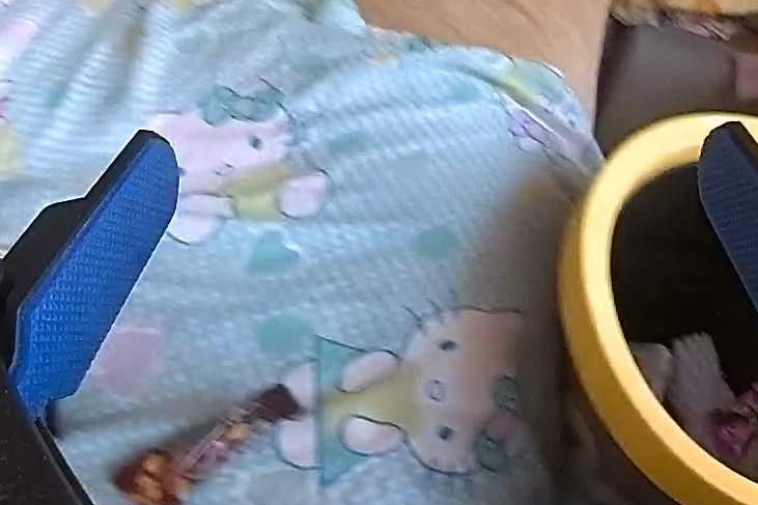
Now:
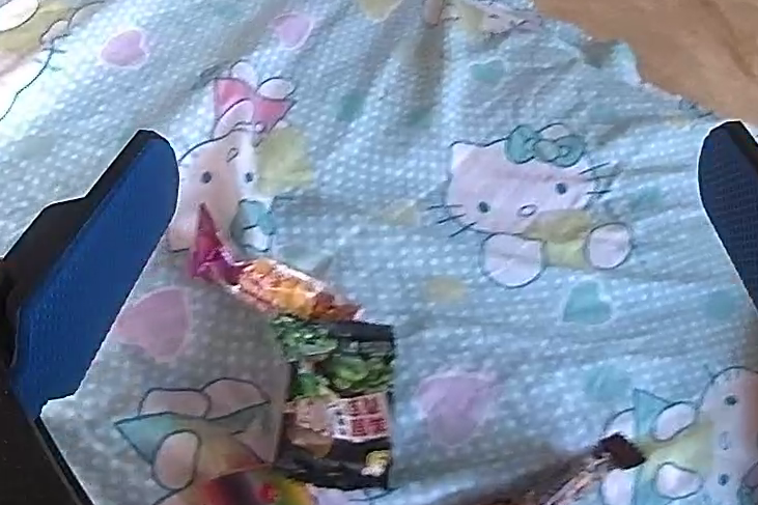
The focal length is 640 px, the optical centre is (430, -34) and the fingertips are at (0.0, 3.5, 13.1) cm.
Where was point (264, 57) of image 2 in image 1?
out of view
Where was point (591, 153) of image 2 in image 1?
[289, 104]
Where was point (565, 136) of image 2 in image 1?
[263, 91]
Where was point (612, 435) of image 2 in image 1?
[276, 385]
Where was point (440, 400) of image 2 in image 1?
[114, 355]
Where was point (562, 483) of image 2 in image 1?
[210, 434]
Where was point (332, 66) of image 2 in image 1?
[48, 63]
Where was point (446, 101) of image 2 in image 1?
[145, 76]
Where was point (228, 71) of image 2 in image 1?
out of view
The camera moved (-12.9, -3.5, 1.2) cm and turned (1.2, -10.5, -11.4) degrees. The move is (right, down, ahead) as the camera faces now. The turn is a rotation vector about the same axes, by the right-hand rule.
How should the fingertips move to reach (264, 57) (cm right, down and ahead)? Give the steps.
Match in image 1: out of view, so can't triangulate
Depth ≈ 36.8 cm
Right of the camera ≈ -9.8 cm
Down from the camera ≈ 5.4 cm
From the fingertips = (right, down, depth) - fingertips = (-9.8, 5.4, 36.8) - (0.0, 3.5, 13.1) = (-9.8, 1.9, 23.7) cm
Between the fingers? no
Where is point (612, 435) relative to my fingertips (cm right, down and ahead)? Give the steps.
Match in image 1: (276, 385)
Lens distortion: too large to triangulate
Depth ≈ 20.2 cm
Right of the camera ≈ 7.4 cm
Down from the camera ≈ 19.2 cm
From the fingertips = (right, down, depth) - fingertips = (7.4, 19.2, 20.2) - (0.0, 3.5, 13.1) = (7.4, 15.7, 7.1) cm
Between the fingers? no
